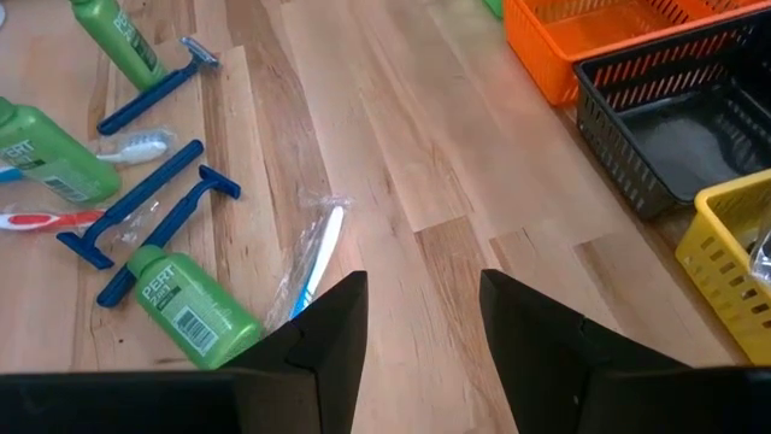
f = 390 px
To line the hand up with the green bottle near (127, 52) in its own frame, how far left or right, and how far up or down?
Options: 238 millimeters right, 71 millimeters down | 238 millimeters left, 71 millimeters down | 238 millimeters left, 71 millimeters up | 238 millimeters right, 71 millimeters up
238 millimeters left, 71 millimeters up
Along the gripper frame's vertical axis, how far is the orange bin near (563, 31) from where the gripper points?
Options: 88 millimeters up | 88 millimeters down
88 millimeters up
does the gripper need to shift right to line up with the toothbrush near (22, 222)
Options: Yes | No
No
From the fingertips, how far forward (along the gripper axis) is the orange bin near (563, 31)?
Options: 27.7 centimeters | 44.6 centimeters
27.7 centimeters
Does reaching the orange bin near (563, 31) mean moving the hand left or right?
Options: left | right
right
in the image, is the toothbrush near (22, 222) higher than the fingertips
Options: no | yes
yes
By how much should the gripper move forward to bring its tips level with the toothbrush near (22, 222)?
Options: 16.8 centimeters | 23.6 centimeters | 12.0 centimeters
16.8 centimeters
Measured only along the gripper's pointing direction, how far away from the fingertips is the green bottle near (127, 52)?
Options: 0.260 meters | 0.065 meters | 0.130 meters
0.260 meters
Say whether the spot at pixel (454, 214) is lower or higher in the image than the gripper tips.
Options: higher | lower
higher
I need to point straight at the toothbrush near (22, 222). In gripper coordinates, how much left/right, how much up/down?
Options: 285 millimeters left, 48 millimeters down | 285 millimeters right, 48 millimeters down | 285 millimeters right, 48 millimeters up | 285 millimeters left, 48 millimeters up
285 millimeters left, 48 millimeters down
